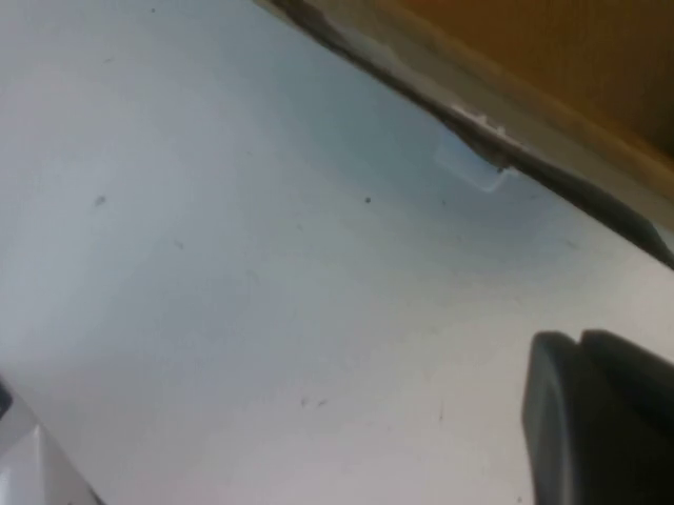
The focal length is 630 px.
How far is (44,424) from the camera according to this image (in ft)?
1.375

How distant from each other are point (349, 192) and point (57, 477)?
0.845ft

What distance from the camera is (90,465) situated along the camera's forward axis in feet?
1.314

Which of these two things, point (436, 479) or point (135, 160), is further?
point (135, 160)

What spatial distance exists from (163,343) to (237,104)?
0.572ft

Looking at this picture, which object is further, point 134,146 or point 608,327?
point 134,146

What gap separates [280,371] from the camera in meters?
0.382

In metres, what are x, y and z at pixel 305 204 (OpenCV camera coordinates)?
(-0.015, -0.036, 0.410)

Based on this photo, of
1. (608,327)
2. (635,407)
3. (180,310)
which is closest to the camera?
(635,407)

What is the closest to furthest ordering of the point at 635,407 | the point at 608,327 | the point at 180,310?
the point at 635,407
the point at 608,327
the point at 180,310

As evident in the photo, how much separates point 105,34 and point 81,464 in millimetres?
328

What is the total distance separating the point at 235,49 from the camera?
468 millimetres

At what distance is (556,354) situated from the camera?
0.328 ft

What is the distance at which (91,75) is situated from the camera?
501mm

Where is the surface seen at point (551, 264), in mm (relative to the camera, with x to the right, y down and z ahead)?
(123, 3, 353)

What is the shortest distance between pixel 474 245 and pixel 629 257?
8.1 cm

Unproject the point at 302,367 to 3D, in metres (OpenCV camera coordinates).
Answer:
(-0.015, 0.065, 0.378)

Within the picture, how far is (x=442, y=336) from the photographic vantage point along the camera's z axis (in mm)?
359

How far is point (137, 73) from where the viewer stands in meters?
0.488

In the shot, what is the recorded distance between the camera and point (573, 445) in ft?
0.222

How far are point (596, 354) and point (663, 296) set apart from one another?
0.868ft

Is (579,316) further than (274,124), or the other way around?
(274,124)

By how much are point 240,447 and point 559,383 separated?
0.312 metres
